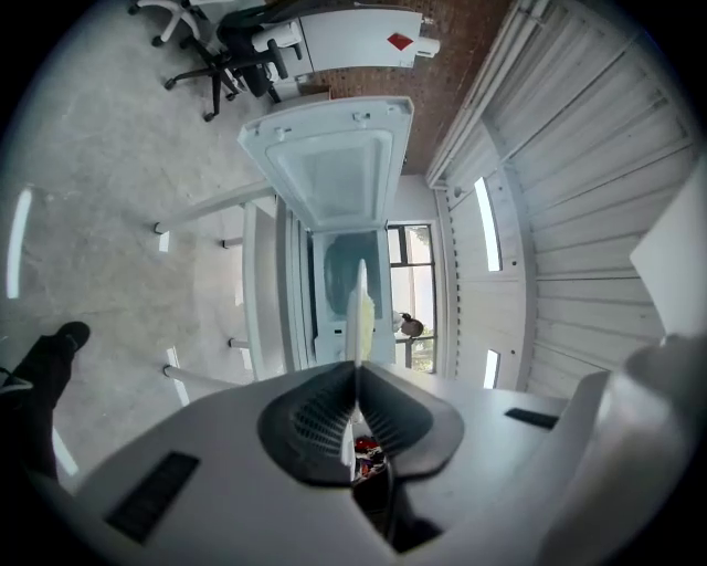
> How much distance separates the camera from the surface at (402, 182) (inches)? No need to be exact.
It's 119 inches away.
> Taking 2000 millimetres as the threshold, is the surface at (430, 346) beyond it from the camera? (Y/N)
Y
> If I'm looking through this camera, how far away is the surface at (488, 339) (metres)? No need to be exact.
Around 2.00 metres.
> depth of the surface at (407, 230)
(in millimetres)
I'd estimate 3233 millimetres.
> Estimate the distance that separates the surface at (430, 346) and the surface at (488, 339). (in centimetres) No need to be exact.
Somewhere around 137 centimetres.
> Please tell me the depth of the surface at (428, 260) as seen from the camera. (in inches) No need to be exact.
Approximately 127 inches.
